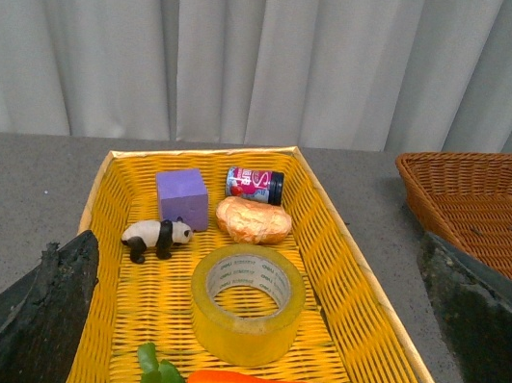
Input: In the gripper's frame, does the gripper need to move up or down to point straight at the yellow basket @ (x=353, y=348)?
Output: Down
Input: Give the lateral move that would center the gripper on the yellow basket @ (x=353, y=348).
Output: Right 4.5 inches
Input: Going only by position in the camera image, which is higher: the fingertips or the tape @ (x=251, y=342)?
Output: The fingertips
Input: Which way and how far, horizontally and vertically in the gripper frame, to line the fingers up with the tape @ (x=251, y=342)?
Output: Right 0.7 inches and down 8.8 inches
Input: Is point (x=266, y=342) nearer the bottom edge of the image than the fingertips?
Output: Yes
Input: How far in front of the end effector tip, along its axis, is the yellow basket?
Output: 5.8 inches
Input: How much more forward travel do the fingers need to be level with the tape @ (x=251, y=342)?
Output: 5.3 inches
